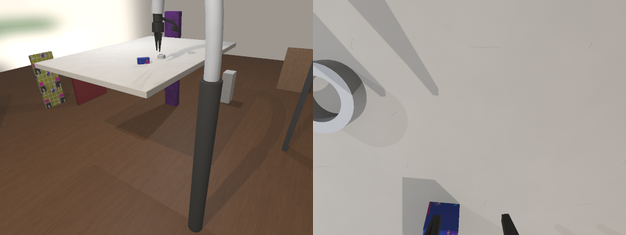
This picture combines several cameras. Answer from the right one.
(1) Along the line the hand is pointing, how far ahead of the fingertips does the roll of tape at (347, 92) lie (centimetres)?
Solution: 4.2 cm.
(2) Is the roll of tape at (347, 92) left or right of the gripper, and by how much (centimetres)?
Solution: Left: 8.1 cm.
